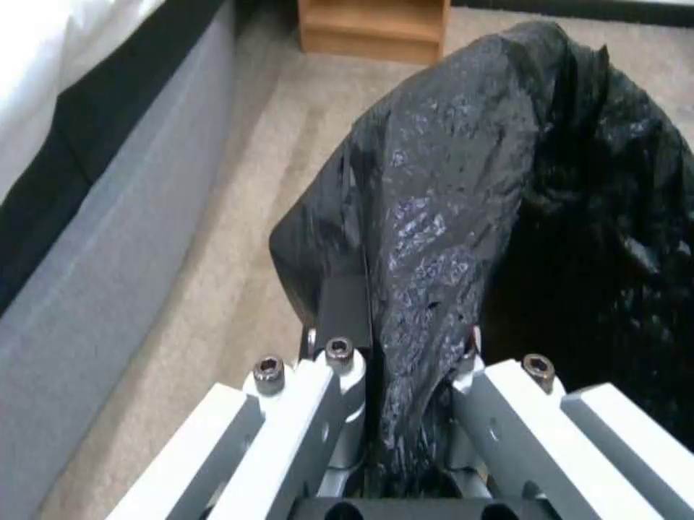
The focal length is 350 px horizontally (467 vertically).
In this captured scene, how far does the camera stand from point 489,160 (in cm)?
11.3

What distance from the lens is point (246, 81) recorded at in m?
0.948

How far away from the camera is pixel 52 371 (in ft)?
1.382

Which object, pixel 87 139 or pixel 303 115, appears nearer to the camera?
pixel 87 139

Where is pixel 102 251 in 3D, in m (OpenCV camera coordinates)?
(-0.326, -0.011, 0.463)

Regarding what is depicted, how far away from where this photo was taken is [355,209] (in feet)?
0.420

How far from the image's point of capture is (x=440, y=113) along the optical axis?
11.9 centimetres

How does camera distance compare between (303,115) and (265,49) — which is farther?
(265,49)

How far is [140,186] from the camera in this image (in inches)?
20.35

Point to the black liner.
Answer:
[448, 216]

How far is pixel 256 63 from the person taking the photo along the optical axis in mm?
995

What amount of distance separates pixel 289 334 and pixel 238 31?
84.2cm

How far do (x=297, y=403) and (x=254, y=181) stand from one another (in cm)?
72.0

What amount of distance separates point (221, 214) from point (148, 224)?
17.5 centimetres

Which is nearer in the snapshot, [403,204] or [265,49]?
[403,204]

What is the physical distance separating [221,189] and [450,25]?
82.4cm

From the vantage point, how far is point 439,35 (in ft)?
3.100

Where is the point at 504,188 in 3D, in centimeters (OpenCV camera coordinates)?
(4.8, -1.8, 11.0)
